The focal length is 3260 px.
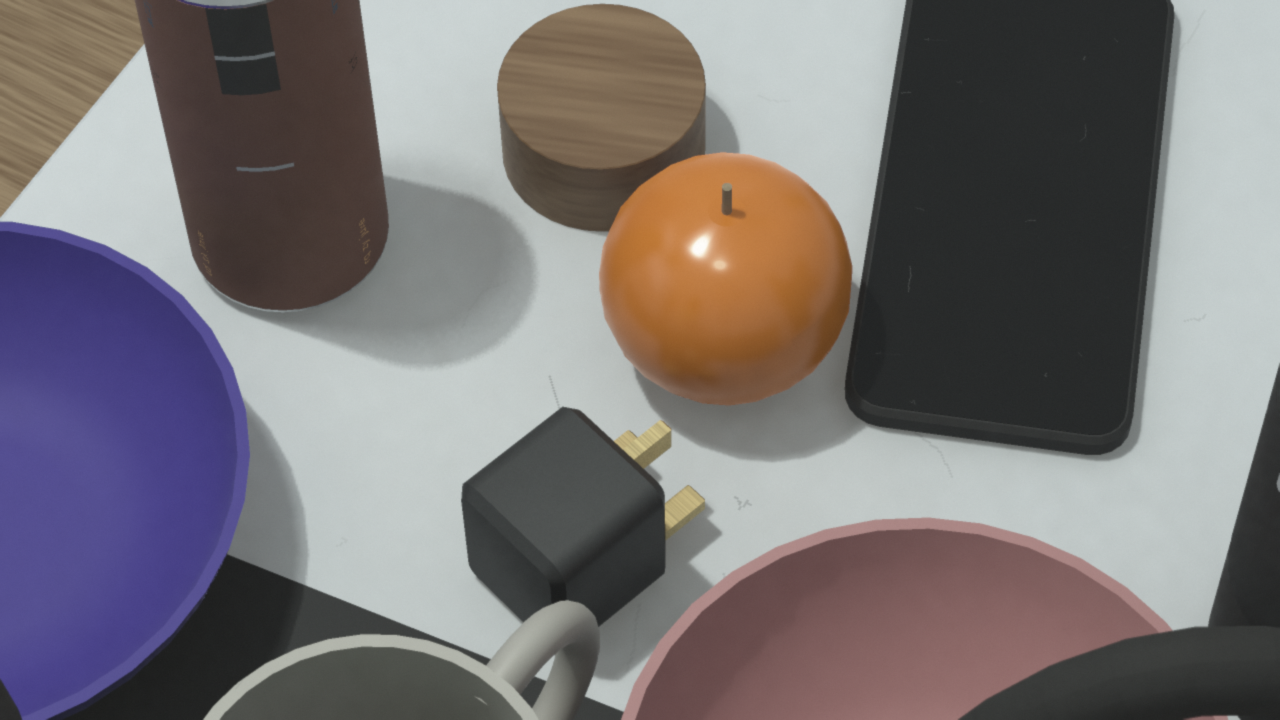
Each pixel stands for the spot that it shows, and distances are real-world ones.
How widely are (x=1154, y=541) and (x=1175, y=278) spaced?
81mm

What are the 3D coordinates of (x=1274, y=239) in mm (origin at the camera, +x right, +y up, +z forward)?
(168, 32, 867)

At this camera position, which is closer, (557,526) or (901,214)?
(557,526)

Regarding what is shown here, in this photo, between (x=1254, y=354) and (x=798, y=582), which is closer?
(x=798, y=582)

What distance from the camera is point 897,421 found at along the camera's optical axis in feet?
2.727

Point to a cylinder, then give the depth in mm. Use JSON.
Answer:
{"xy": [597, 110], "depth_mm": 857}

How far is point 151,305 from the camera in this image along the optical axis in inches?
32.30

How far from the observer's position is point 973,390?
83.2 centimetres

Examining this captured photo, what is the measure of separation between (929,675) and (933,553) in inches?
1.33

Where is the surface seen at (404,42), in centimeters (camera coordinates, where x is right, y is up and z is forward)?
(-6.5, 8.8, 90.7)

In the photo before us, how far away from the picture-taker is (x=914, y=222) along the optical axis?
861mm

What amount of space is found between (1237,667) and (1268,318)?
0.526 meters

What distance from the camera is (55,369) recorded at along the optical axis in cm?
83.6

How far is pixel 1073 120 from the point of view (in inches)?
34.60

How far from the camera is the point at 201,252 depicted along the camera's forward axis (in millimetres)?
847

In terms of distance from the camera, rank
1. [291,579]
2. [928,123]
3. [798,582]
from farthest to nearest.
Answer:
[928,123] → [291,579] → [798,582]

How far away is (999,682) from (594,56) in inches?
8.11

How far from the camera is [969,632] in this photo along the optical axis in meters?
0.775
